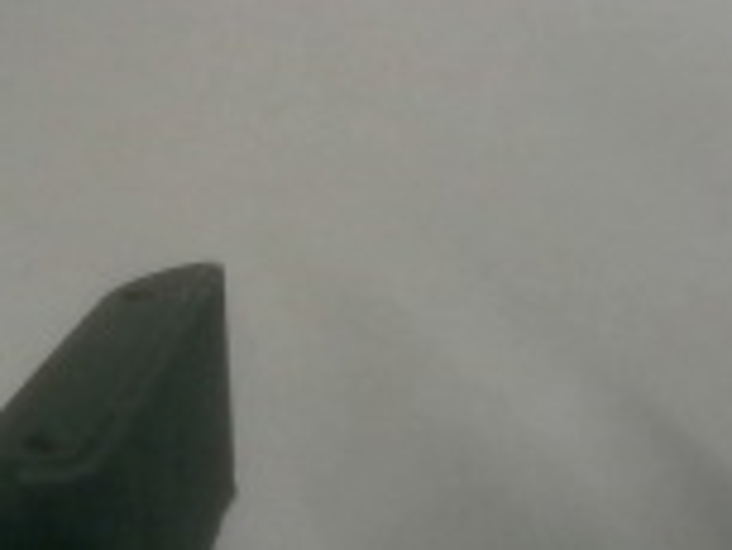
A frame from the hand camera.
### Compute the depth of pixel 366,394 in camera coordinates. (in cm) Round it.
14 cm

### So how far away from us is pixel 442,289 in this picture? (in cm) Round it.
14 cm

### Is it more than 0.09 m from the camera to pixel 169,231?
Yes

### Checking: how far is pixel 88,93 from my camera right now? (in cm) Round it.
17 cm

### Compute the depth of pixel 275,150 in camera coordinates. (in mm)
160 mm

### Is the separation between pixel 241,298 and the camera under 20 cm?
Yes

